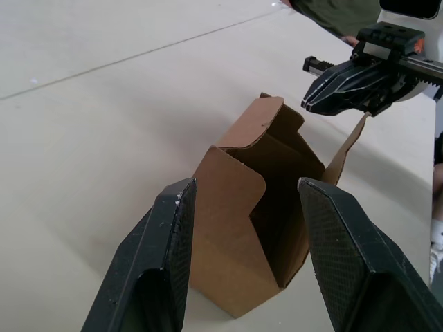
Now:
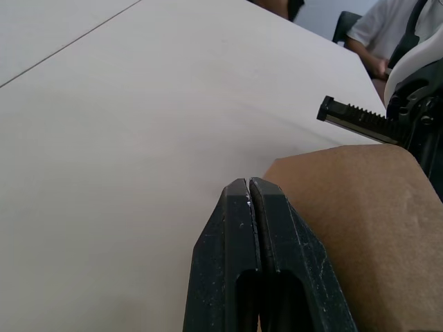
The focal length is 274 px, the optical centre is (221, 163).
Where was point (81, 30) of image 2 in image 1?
[188, 34]
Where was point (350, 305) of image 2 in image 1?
on the gripper
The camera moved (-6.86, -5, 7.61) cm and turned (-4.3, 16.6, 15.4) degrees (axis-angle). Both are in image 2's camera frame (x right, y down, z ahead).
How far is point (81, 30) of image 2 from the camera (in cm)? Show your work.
In image 1: (188, 34)
Lens distortion: small
Corrected for the turn = (188, 34) rotated by (4.3, -16.6, -15.4) degrees = (57, 20)
Parallax in x = 57 - 81 = -24 px
Pixels from centre = 57 - 221 = -164 px
Depth = (focal length * move right - pixels from centre * move ahead) / parallax = (274 * (-6.86) - (-164) * 7.61) / (-24) = (-1879.64 - (-1248.04)) / (-24) = -631.6 / (-24) = 26.3 cm
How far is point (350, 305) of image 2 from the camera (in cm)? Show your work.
In image 1: it moves with the camera, so can't triangulate
Estimated depth ≈ 6.6 cm
